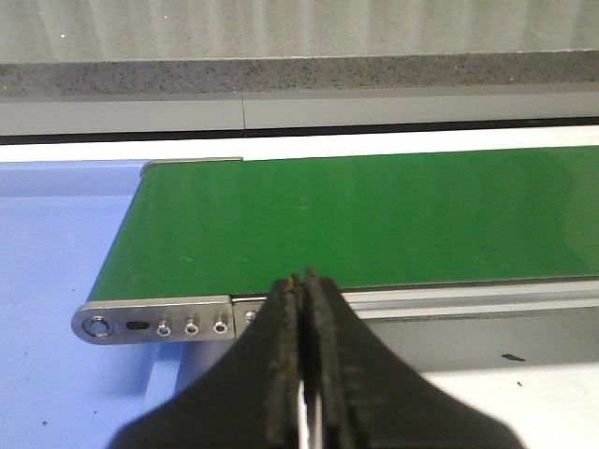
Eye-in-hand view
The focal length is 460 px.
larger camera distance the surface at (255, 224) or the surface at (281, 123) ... the surface at (281, 123)
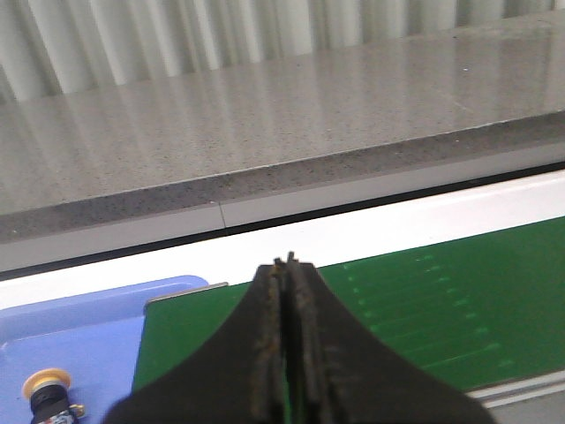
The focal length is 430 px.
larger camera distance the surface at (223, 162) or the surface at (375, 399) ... the surface at (223, 162)
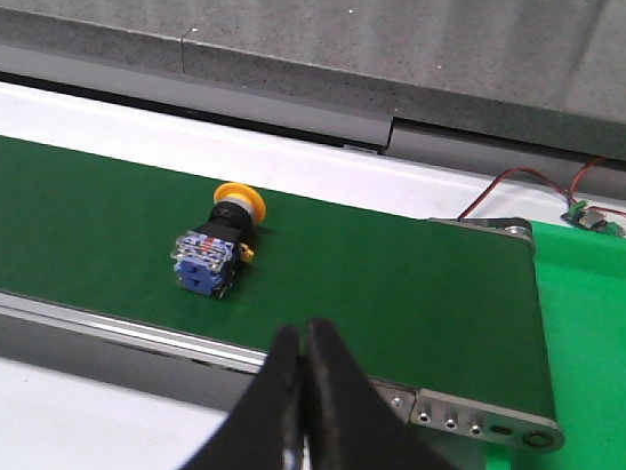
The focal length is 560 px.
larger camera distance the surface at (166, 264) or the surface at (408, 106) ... the surface at (408, 106)
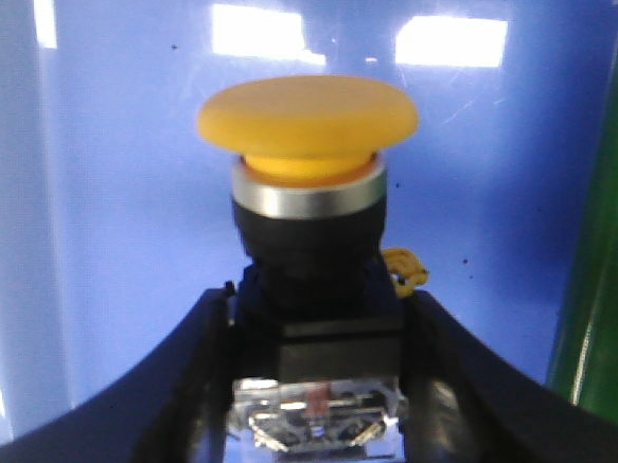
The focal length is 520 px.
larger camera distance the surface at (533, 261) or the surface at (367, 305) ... the surface at (533, 261)
